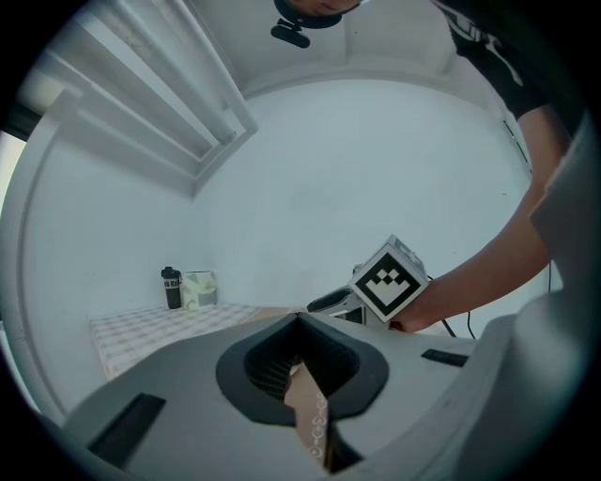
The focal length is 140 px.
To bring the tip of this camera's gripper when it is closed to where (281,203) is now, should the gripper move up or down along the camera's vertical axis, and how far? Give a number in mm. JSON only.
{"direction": "up", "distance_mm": 249}

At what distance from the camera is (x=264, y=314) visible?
1.934ft

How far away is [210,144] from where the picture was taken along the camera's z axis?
0.914 metres

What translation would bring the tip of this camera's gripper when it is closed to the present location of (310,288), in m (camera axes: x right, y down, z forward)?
(0.033, 0.177, 0.539)

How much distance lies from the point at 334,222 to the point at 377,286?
0.535 meters

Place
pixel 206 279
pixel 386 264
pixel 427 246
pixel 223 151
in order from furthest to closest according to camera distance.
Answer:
pixel 223 151, pixel 206 279, pixel 427 246, pixel 386 264

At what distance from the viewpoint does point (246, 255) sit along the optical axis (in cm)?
74.2

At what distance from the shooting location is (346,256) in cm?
62.9

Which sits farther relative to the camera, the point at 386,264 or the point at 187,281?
the point at 187,281

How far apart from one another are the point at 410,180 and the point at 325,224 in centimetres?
50.7

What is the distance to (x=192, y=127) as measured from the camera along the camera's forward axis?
0.703 metres

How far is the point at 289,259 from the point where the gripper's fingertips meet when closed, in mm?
582

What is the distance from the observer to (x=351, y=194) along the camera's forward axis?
2.142ft

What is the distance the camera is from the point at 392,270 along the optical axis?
5.42 inches

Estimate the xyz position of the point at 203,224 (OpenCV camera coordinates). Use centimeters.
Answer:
(-66.5, -10.4, 84.2)

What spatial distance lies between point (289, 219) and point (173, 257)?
2.598ft

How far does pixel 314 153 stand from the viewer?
722 mm

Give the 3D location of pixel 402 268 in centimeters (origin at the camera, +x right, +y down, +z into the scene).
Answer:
(10.8, 3.0, 13.3)

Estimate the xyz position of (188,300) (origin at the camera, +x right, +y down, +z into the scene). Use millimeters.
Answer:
(-585, 309, 583)

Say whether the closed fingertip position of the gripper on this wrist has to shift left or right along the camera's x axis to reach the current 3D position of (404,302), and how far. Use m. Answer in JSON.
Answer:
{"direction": "right", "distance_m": 0.105}

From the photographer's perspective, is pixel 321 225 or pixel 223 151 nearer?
pixel 321 225

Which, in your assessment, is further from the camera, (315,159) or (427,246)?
(315,159)

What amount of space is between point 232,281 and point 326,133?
1025 mm

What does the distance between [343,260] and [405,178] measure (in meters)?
0.532

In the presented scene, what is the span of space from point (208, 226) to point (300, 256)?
0.654 meters

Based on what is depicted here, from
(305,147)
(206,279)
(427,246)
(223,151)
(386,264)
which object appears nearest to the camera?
(386,264)

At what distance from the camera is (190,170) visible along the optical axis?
865 millimetres
